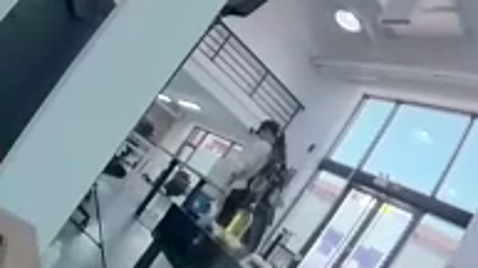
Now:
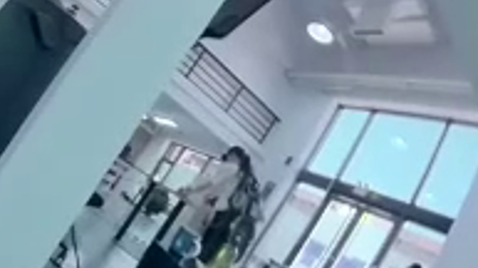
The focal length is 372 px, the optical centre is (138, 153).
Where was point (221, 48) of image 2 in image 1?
[245, 30]
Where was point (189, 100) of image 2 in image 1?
[213, 83]
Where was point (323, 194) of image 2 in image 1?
[344, 183]
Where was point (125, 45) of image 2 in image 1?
[148, 22]
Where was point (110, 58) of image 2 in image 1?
[134, 33]
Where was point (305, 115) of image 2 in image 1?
[330, 104]
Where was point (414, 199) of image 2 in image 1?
[435, 192]
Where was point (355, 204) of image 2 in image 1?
[375, 195]
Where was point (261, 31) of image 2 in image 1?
[286, 15]
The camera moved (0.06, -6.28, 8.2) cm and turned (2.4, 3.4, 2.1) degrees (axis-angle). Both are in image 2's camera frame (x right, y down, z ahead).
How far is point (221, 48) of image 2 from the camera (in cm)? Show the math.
Same point in image 1: (245, 30)
Lens distortion: too large to triangulate
Estimated depth ≈ 693.9 cm
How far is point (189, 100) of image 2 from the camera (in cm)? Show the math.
Same point in image 1: (213, 83)
Lens distortion: small
Corrected for the turn = (213, 83) rotated by (-2.4, -3.4, -2.1) degrees = (188, 97)
Disparity in y = 97 − 100 = -3 px, too small to triangulate
Estimated depth ≈ 681.9 cm
